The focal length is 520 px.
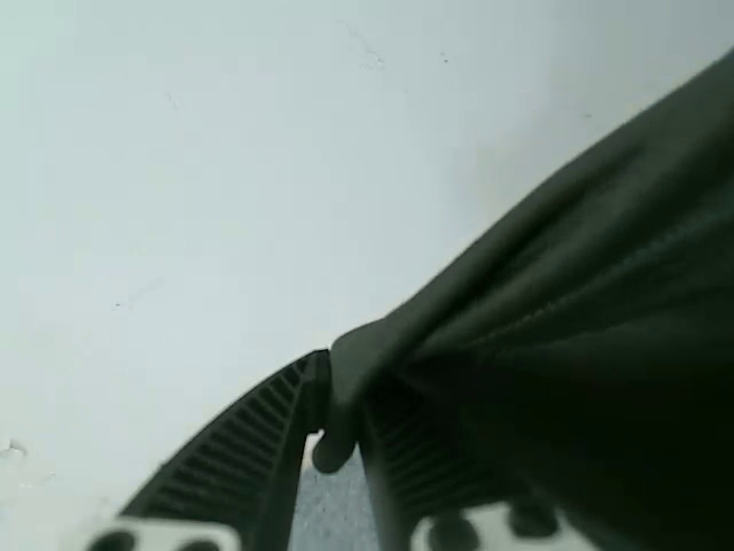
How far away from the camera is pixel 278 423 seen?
10.5cm

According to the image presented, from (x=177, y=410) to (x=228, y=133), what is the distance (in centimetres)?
19.5

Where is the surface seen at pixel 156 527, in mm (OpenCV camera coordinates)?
(-30, 36, 75)

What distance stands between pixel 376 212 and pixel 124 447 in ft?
0.819

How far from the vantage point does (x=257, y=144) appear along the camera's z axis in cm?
27.7

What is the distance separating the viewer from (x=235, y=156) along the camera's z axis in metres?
0.280

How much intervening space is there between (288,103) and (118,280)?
0.492ft

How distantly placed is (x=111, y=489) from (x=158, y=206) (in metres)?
0.235

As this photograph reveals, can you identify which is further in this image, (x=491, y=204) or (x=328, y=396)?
(x=491, y=204)

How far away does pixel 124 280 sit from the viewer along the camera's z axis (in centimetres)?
31.5

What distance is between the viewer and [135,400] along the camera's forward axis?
1.155ft

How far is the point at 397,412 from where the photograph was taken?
0.107m

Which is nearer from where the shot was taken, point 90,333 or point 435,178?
point 435,178

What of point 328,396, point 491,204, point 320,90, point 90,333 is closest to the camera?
point 328,396

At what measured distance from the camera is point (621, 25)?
25.1cm

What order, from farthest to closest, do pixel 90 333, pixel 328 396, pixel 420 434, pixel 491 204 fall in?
pixel 90 333
pixel 491 204
pixel 328 396
pixel 420 434

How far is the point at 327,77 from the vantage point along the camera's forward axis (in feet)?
0.869

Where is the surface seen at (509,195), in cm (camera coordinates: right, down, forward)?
(8.1, -4.6, 29.2)

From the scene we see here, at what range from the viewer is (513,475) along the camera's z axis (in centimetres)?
8.7

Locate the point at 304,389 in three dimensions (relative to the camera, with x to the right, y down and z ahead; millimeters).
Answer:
(-14, 25, 117)

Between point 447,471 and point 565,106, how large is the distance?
23.3 centimetres

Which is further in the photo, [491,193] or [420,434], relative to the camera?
[491,193]

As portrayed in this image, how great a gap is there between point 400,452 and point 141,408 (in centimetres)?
31.1
